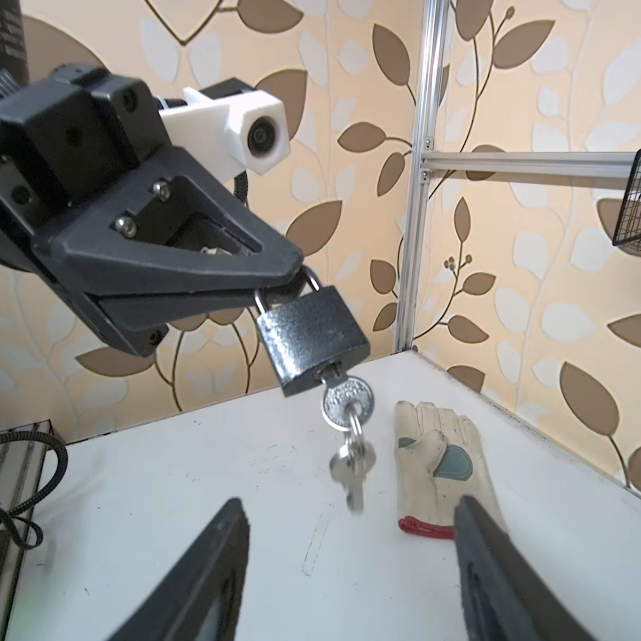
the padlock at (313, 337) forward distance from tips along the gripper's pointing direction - 1.5 inches
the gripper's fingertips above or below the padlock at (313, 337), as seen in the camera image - Below
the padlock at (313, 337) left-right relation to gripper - Left
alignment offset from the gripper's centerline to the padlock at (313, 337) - 0.4 inches left and 1.1 inches up
